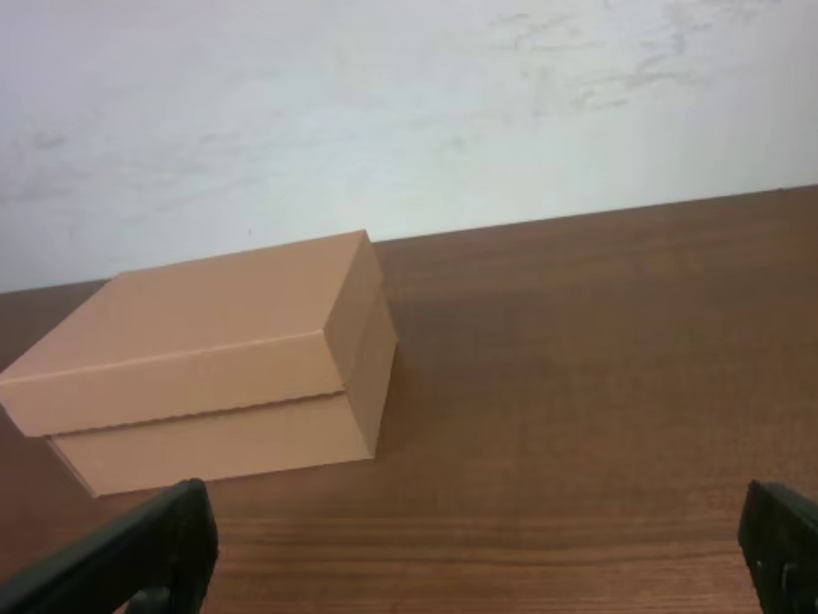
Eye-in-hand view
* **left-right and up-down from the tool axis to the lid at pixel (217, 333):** 0.150 meters to the left, 0.071 meters down
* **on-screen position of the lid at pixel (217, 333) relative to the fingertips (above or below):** above
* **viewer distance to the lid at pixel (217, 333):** 0.308 meters
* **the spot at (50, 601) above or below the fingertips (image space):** below
